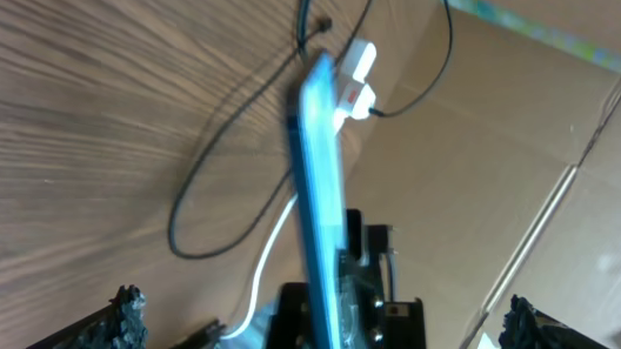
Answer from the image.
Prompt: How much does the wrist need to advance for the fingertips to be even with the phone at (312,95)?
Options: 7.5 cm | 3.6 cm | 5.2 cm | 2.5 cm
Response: 5.2 cm

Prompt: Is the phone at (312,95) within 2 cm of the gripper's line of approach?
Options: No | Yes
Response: No

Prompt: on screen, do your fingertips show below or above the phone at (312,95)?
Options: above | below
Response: below

